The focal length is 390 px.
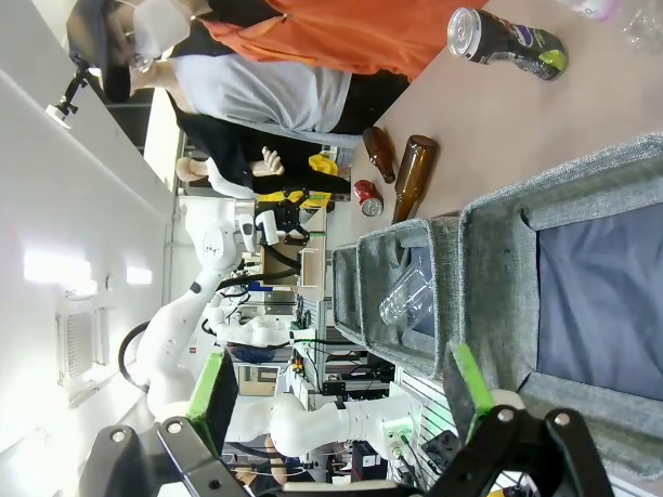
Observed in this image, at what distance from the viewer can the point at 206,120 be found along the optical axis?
1180 millimetres

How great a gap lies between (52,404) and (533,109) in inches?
118.90

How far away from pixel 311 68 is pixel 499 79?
74.3 cm

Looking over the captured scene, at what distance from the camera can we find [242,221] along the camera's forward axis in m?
0.904

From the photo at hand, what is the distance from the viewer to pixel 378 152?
87.8cm

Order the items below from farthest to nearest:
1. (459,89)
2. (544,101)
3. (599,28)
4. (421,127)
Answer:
1. (421,127)
2. (459,89)
3. (544,101)
4. (599,28)

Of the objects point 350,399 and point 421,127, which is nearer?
point 421,127

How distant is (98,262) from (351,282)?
2959 millimetres

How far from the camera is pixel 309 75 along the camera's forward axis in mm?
1094

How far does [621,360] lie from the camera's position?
272 millimetres

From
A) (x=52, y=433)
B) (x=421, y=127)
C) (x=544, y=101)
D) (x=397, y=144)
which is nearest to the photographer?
(x=544, y=101)

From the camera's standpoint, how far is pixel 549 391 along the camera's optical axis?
35.6 cm

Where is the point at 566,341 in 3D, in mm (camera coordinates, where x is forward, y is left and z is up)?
(347, -242, -95)

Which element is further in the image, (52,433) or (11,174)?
(52,433)

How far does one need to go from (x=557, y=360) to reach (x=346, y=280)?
0.726 meters

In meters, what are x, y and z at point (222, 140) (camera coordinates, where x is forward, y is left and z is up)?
(1.213, 0.354, 0.353)

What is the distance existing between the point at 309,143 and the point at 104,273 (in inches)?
111.09

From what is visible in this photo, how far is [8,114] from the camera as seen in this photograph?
5.249ft

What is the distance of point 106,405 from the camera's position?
118.67 inches

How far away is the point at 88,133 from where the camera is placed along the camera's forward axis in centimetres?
270.9

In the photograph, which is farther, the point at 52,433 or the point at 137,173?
the point at 137,173

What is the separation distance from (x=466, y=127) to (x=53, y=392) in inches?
115.09

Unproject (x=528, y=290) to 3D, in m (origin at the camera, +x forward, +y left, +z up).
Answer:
(0.412, -0.226, -0.048)
